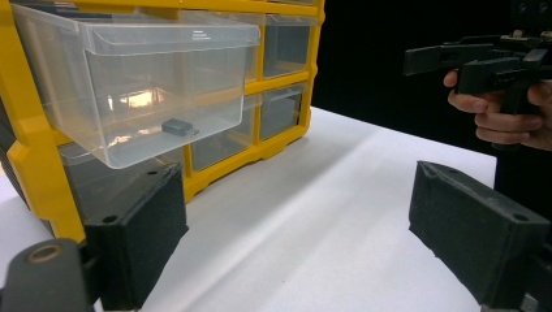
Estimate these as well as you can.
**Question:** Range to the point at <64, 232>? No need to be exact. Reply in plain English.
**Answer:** Roughly 228 mm from the viewpoint.

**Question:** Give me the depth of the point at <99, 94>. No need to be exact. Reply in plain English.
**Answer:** Estimated at 150 mm.

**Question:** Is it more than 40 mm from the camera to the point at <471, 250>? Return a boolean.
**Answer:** true

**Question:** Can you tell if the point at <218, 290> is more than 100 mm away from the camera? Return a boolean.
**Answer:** true

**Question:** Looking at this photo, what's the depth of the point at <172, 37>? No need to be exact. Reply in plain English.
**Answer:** Looks like 149 mm.

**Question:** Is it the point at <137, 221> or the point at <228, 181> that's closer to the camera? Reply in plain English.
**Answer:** I'd say the point at <137, 221>.

